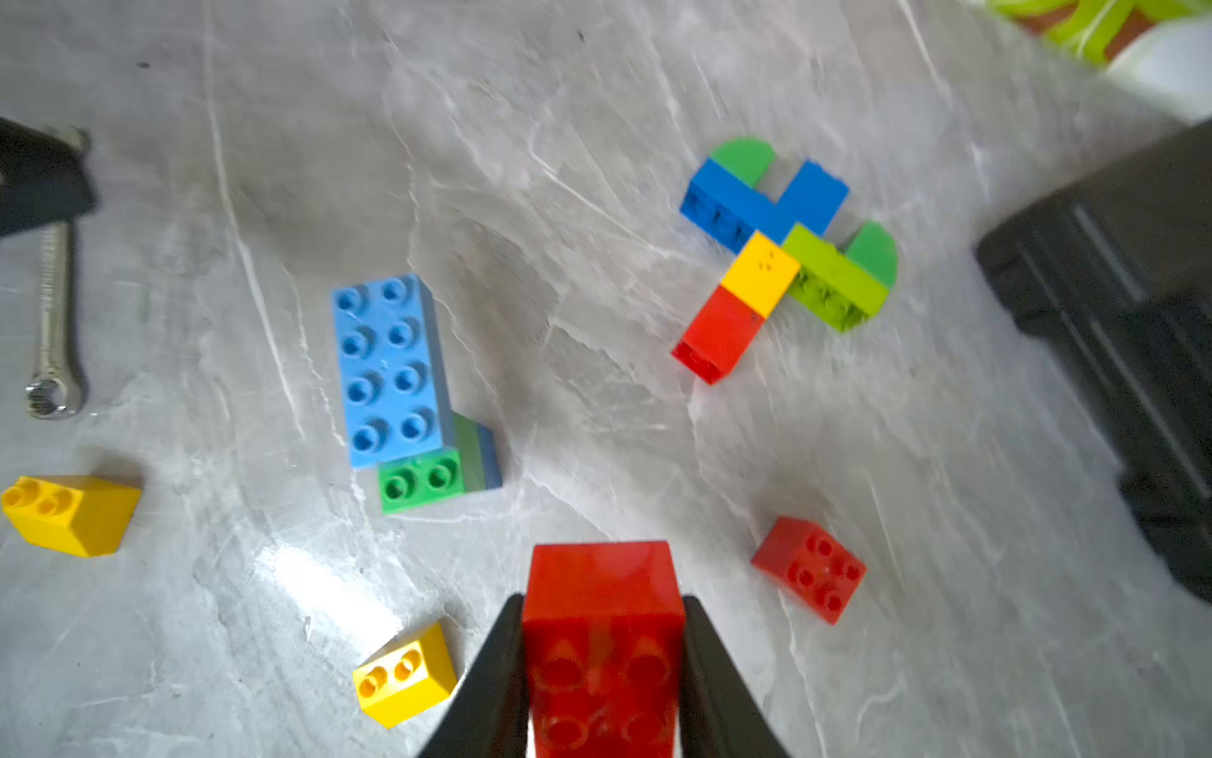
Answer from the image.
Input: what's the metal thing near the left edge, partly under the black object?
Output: It's a wrench.
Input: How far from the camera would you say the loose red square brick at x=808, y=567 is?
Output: 7.9 in
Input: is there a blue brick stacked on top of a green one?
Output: Yes, a blue brick sits on top of a green one left of centre.
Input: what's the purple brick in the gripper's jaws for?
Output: The brick in the jaws is red, not purple, and the photo doesn't show what it's for.
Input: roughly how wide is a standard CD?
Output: A standard CD is 12 cm across.
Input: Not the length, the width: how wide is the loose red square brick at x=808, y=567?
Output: 1.3 in
